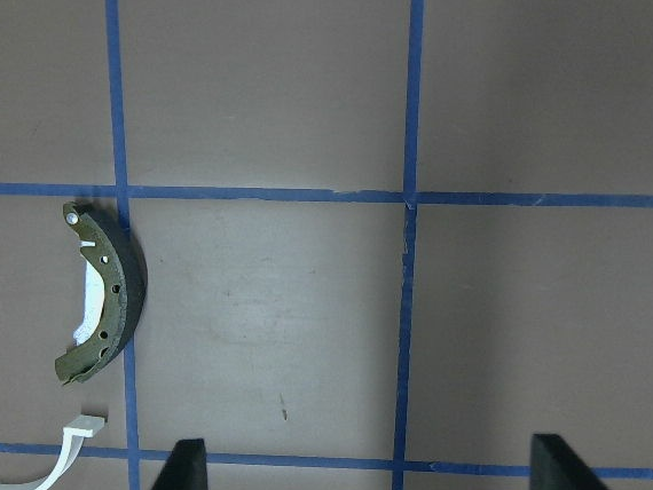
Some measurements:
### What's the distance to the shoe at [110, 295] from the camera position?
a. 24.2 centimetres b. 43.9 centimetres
b

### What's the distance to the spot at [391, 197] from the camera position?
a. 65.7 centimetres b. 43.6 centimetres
b

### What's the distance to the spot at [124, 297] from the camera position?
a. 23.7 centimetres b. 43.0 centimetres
b

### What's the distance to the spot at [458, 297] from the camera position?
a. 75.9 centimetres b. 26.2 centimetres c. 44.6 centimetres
c

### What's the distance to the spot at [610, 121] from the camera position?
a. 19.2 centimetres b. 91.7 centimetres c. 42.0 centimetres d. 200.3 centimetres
c

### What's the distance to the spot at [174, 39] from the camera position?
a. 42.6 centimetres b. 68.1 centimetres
a

